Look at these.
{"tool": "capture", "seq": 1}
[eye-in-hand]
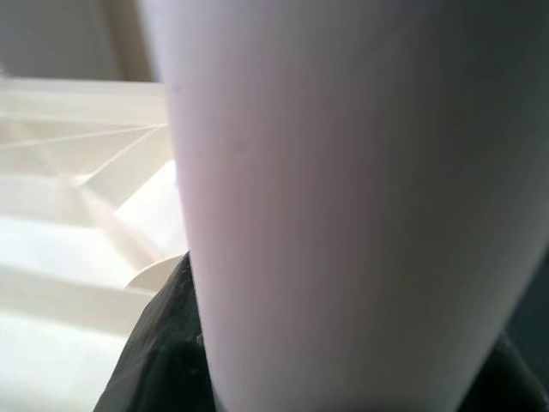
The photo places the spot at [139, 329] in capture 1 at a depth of 6.5 centimetres.
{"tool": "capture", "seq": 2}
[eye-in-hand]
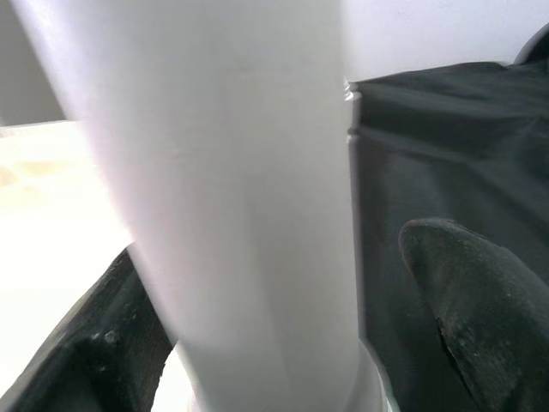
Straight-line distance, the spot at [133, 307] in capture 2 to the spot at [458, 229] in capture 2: 7.6 centimetres.
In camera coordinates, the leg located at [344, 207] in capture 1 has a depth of 4.6 centimetres.
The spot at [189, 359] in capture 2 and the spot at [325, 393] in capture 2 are 2.9 centimetres apart.
